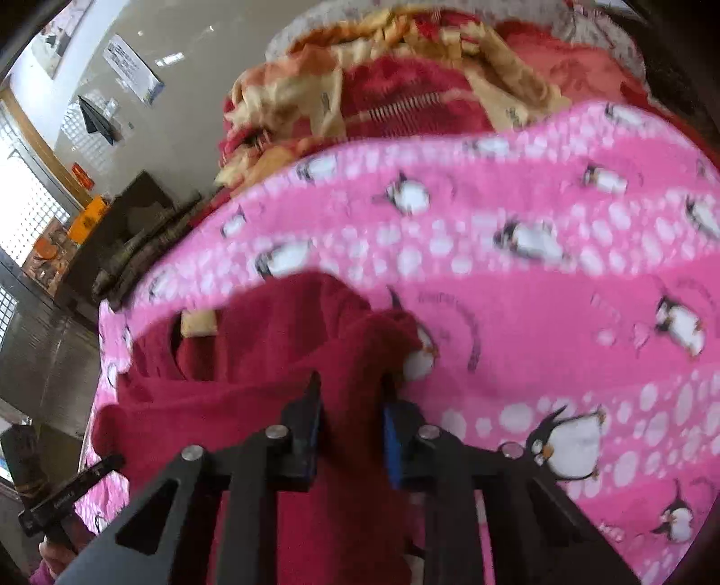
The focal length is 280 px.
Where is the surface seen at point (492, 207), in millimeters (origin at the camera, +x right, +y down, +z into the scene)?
(108, -75, 175)

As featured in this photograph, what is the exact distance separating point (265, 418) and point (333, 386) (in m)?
0.05

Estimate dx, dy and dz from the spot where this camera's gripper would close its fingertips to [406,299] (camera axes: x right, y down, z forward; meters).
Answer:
(0.033, -0.041, 0.029)

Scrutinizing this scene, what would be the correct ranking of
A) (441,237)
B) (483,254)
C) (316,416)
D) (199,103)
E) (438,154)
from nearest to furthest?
(316,416)
(483,254)
(441,237)
(438,154)
(199,103)

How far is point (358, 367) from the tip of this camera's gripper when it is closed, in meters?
0.02

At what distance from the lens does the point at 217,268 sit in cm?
24.3

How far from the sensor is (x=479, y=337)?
128 mm

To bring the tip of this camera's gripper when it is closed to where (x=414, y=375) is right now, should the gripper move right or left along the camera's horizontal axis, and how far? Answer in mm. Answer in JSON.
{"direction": "right", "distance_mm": 32}

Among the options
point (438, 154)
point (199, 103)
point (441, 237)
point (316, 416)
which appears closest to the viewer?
point (316, 416)

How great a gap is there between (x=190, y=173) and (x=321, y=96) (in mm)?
1227

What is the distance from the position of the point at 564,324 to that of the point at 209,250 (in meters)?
0.32

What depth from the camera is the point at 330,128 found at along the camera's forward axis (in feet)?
1.45

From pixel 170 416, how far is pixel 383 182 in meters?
0.26

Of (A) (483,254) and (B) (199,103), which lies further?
(B) (199,103)

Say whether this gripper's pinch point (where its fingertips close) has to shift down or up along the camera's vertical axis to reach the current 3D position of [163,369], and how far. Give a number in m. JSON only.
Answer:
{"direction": "down", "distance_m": 0.024}

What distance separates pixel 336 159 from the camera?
0.29 metres

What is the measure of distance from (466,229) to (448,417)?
12.4cm

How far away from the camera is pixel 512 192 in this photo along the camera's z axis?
177mm

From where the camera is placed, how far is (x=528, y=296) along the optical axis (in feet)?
0.41

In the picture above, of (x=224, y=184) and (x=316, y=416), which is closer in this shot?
(x=316, y=416)

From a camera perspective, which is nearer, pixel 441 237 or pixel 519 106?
pixel 441 237

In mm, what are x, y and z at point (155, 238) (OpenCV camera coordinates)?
(-292, -105, 334)

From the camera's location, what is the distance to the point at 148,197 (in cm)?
126.4

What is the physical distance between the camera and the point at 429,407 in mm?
124

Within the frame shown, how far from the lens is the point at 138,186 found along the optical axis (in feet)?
3.87

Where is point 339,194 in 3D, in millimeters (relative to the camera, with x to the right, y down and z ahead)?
(-8, -109, 250)

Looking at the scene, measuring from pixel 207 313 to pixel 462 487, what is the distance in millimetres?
204
